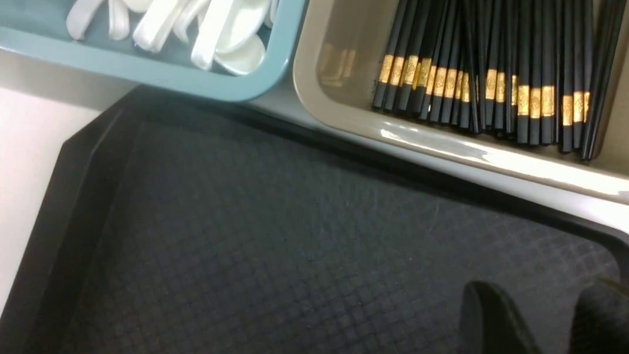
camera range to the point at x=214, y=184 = 15.4 in
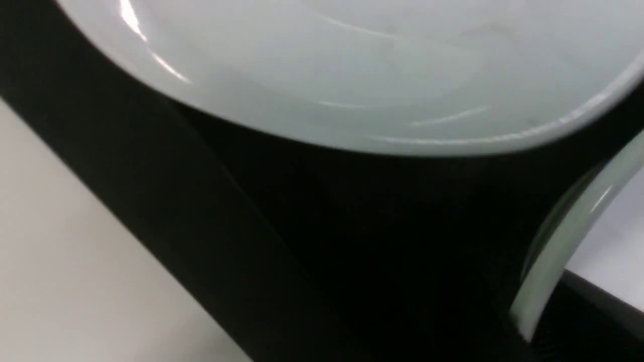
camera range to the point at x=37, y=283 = 5.1 in
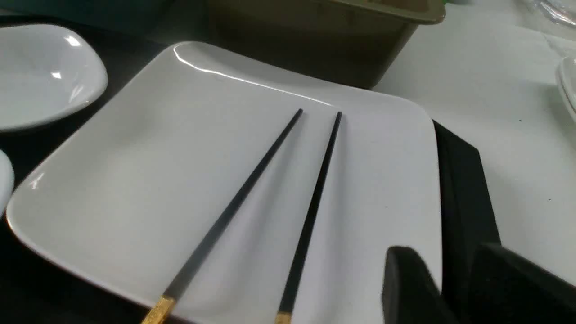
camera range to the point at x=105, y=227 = 9.0 in
